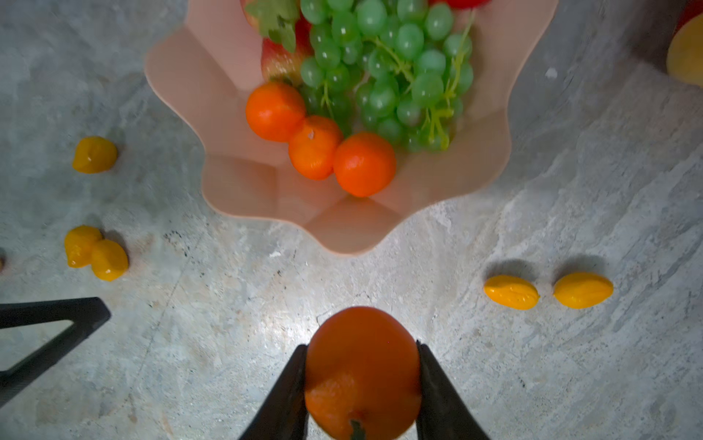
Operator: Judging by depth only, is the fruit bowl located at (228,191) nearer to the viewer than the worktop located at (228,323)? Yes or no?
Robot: Yes.
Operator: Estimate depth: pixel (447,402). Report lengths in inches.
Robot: 2.7
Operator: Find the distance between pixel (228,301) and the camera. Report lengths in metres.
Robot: 0.243
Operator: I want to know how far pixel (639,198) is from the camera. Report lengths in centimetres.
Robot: 19.0
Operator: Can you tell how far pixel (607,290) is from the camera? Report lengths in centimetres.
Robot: 17.6
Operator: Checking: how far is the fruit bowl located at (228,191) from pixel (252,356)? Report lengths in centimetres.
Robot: 16.1
